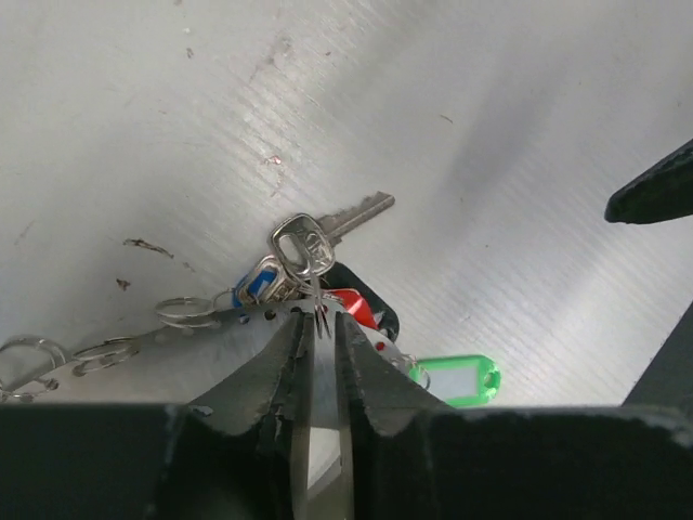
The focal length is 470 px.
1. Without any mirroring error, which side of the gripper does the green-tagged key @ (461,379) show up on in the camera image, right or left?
Right.
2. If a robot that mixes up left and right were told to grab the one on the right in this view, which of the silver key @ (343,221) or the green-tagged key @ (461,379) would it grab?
The silver key.
